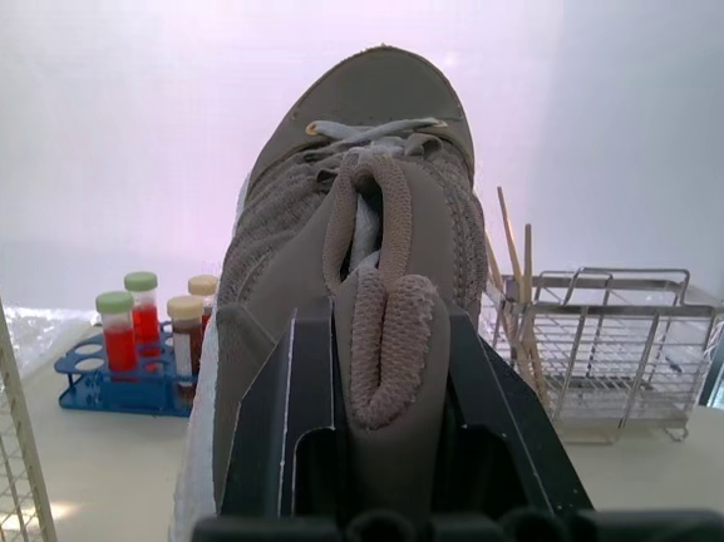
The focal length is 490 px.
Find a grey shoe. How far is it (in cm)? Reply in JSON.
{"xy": [360, 200], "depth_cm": 10.7}
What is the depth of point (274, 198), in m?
0.14
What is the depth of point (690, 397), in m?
0.51
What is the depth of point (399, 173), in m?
0.10
